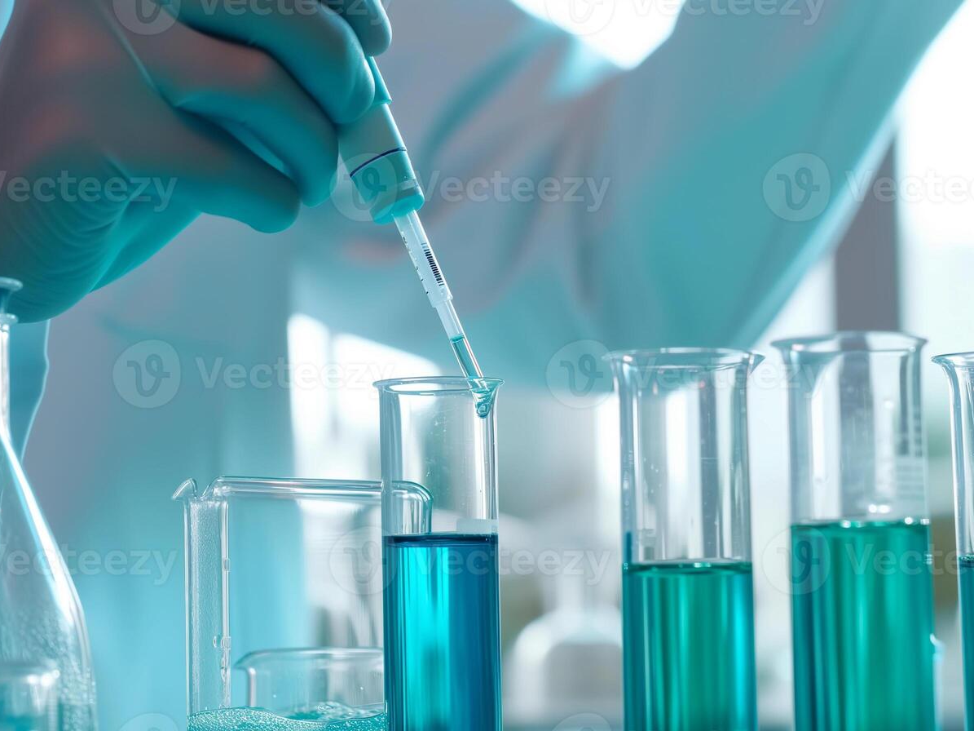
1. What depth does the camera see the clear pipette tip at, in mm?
351
